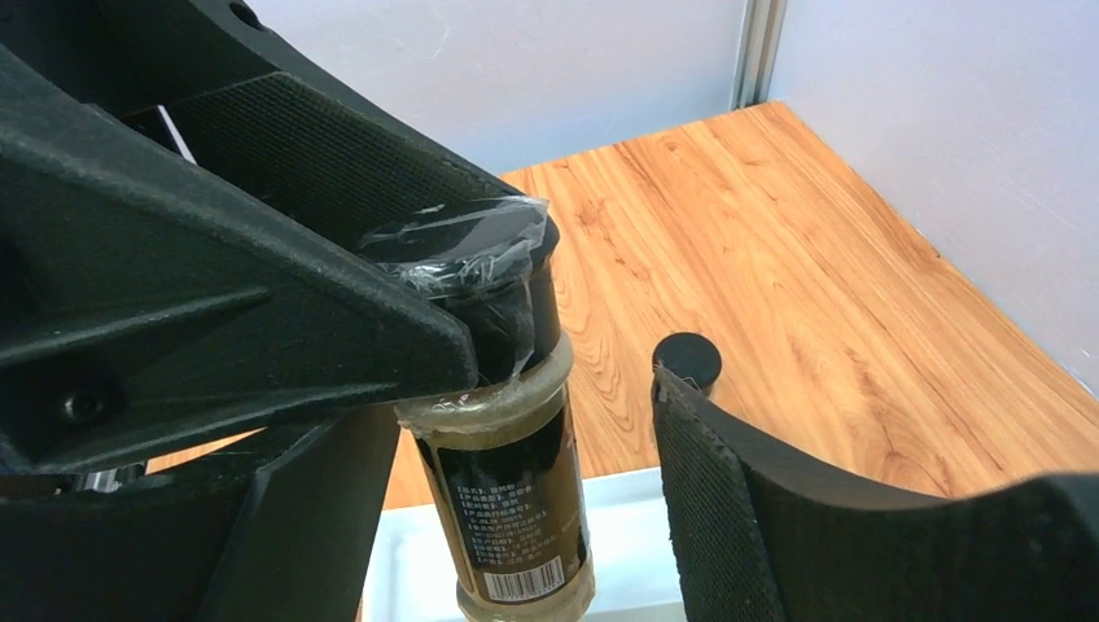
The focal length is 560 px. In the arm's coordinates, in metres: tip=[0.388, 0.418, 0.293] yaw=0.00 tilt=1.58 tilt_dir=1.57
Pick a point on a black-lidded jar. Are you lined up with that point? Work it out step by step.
Black-lidded jar: pixel (471, 253)
Spot straight below the gripper: (522, 380)
Error right in the picture ~ -0.002 m
Error up in the picture ~ -0.014 m (as if seen from straight overhead; perspective puts the point's pixel above the landing spot)
Picture right, in the arm's axes = (cos(yaw), sin(yaw)) = (cos(0.00), sin(0.00)) = (1.000, 0.000)
Picture up, in the arm's axes = (-sin(yaw), cos(yaw)) = (0.000, 1.000)
Move = error right * picture right + error up * picture up = -0.002 * (1.000, 0.000) + (-0.014) * (0.000, 1.000) = (-0.002, -0.014) m
New position = tip + move = (0.388, 0.418) + (-0.002, -0.014) = (0.386, 0.404) m
Length of the move = sqrt((-0.002)**2 + (-0.014)**2) = 0.014 m
Lined up (within 0.02 m)? 0.014 < 0.02, so yes
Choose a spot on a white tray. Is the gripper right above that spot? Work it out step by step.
White tray: pixel (410, 577)
Spot straight below the gripper: (522, 380)
Error right in the picture ~ -0.104 m
Error up in the picture ~ 0.024 m (as if seen from straight overhead; perspective puts the point's pixel below the landing spot)
Picture right, in the arm's axes = (cos(yaw), sin(yaw)) = (cos(0.00), sin(0.00)) = (1.000, 0.000)
Picture up, in the arm's axes = (-sin(yaw), cos(yaw)) = (0.000, 1.000)
Move = error right * picture right + error up * picture up = -0.104 * (1.000, 0.000) + 0.024 * (0.000, 1.000) = (-0.104, 0.024) m
New position = tip + move = (0.388, 0.418) + (-0.104, 0.024) = (0.284, 0.442) m
Length of the move = sqrt((-0.104)**2 + 0.024**2) = 0.107 m
Lined up (within 0.02 m)? 0.107 >= 0.02, so no
